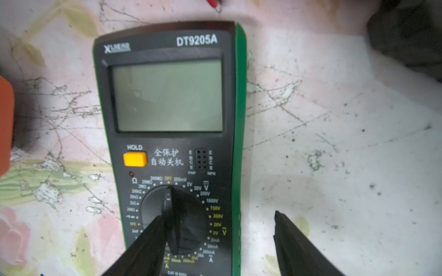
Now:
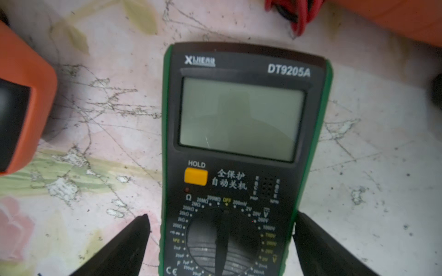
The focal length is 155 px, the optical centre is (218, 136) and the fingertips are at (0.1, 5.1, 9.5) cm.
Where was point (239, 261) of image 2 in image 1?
[192, 237]
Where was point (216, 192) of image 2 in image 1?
[157, 171]
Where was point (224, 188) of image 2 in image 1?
[163, 166]
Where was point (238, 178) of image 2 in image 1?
[173, 155]
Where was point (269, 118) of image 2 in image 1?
[191, 92]
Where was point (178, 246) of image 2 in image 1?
[135, 229]
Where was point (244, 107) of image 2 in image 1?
[168, 85]
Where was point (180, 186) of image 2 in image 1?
[125, 171]
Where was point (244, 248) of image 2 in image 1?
[194, 224]
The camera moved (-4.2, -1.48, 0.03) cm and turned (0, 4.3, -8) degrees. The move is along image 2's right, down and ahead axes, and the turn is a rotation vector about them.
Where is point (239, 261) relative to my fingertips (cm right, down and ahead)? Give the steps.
In image 1: (192, 237)
Lens distortion: small
With the camera's turn undone = (192, 237) rotated by (0, -4.3, 8) degrees = (166, 233)
Shift in x = 166 - 239 = -73 px
Pixels from centre = 166 - 218 = -52 px
Depth = (focal length × move right - pixels from centre × move ahead) / shift = (155 × (-4.2) - (-52) × 0.03) / (-73) = (-651 - (-1.56)) / (-73) = -649.44 / (-73) = 8.9 cm
Right of the camera ≈ 1.2 cm
Down from the camera ≈ 6.7 cm
From the fingertips = (right, down, depth) - fingertips = (1.2, 6.7, 8.9) - (0.1, 5.1, 9.5) = (1.1, 1.6, -0.6) cm
Between the fingers? maybe
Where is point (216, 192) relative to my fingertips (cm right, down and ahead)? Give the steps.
In image 1: (157, 171)
Lens distortion: small
With the camera's turn undone = (157, 171) rotated by (0, -4.3, 8) degrees = (139, 162)
Shift in x = 139 - 216 = -77 px
Pixels from centre = 139 - 218 = -79 px
Depth = (focal length × move right - pixels from centre × move ahead) / shift = (155 × (-4.2) - (-79) × 0.03) / (-77) = (-651 - (-2.37)) / (-77) = -648.63 / (-77) = 8.4 cm
Right of the camera ≈ -0.1 cm
Down from the camera ≈ 2.8 cm
From the fingertips = (right, down, depth) - fingertips = (-0.1, 2.8, 8.4) - (0.1, 5.1, 9.5) = (-0.2, -2.3, -1.1) cm
Between the fingers? no
